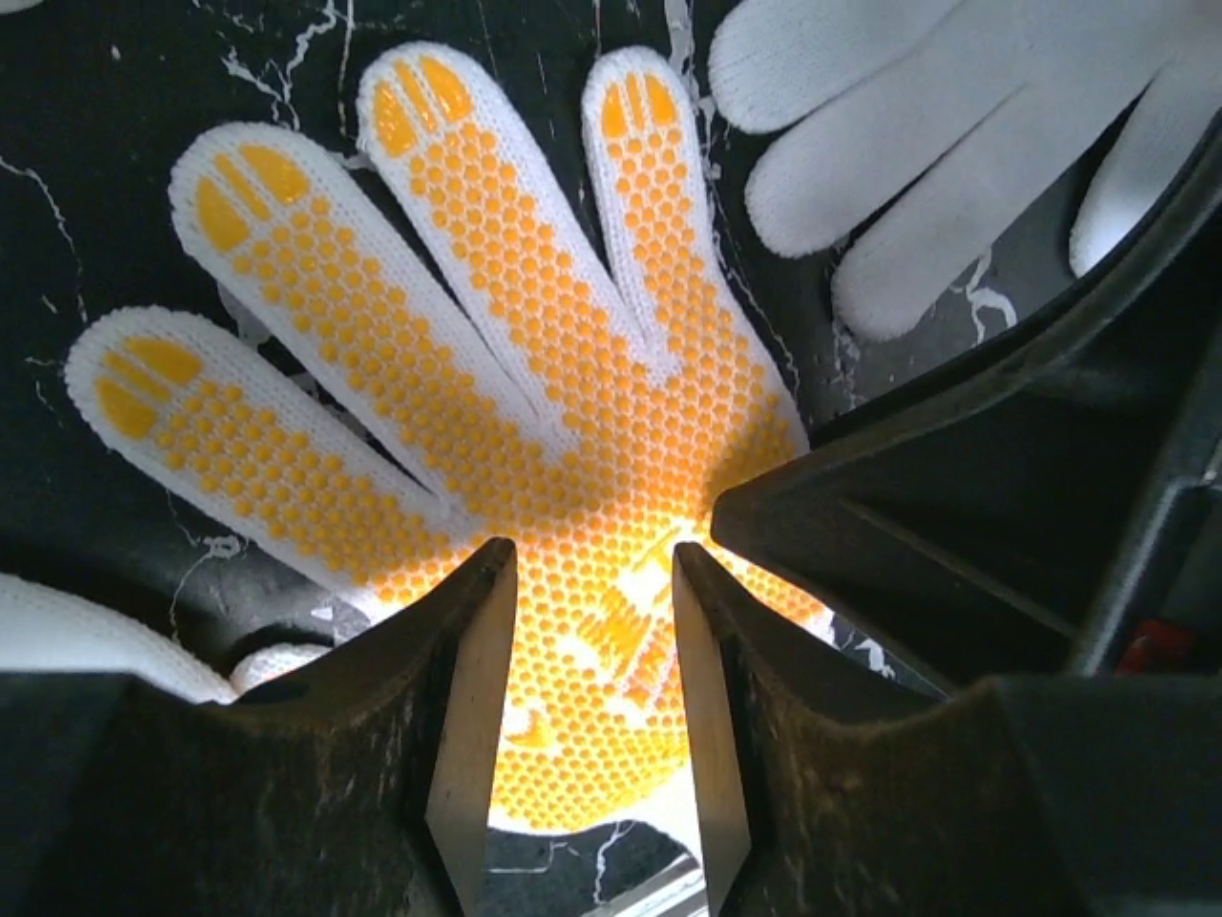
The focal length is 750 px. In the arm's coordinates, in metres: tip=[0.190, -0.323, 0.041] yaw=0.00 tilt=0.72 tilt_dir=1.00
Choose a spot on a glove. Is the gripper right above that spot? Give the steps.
Glove: pixel (961, 100)
Going straight down, the gripper lands at: (550, 522)
Error right in the image ~ 0.110 m
Error up in the image ~ 0.096 m
Image right, in the arm's axes = (cos(yaw), sin(yaw)) = (cos(0.00), sin(0.00)) = (1.000, 0.000)
Image up, in the arm's axes = (-sin(yaw), cos(yaw)) = (0.000, 1.000)
Move = error right * image right + error up * image up = 0.110 * (1.000, 0.000) + 0.096 * (0.000, 1.000) = (0.110, 0.096) m
Target = tip + move = (0.190, -0.323) + (0.110, 0.096) = (0.300, -0.227) m
Length of the move = sqrt(0.110**2 + 0.096**2) = 0.146 m
Lined up (within 0.02 m)? 0.146 >= 0.02, so no
